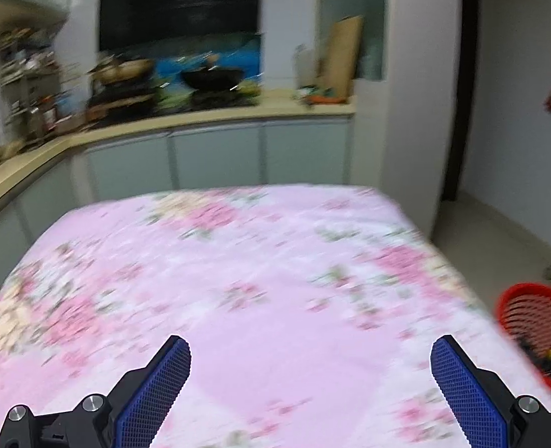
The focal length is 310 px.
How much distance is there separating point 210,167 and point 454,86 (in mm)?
1017

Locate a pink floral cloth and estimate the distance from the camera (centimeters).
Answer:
(229,284), 34.5 centimeters

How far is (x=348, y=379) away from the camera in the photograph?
0.742 feet

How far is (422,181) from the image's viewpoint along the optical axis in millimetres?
1138

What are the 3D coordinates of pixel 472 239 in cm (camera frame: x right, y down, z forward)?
(126.7, 7.6, 170.7)

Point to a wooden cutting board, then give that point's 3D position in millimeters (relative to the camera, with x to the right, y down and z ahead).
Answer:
(342, 56), at (268, -735, 1179)

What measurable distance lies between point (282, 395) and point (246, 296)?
0.127m

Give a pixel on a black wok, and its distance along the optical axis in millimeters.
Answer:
[212,78], 1210 millimeters

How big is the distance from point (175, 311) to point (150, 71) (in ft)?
4.305

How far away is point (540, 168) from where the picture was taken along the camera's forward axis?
1.470 m

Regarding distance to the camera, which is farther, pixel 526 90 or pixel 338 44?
pixel 526 90

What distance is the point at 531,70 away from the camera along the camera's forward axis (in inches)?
52.72

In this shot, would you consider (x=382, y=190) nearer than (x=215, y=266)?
No

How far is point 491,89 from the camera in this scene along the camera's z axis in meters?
1.742

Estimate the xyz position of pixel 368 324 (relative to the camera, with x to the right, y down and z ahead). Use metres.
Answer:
(0.090, 0.098, 0.281)

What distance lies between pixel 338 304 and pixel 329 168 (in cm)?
108.9

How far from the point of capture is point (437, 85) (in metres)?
0.960

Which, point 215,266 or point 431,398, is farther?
point 215,266

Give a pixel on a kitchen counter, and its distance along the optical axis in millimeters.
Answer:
(219, 116), 1135 millimeters

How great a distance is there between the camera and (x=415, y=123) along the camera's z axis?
1.018 m

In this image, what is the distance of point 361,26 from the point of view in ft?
3.417
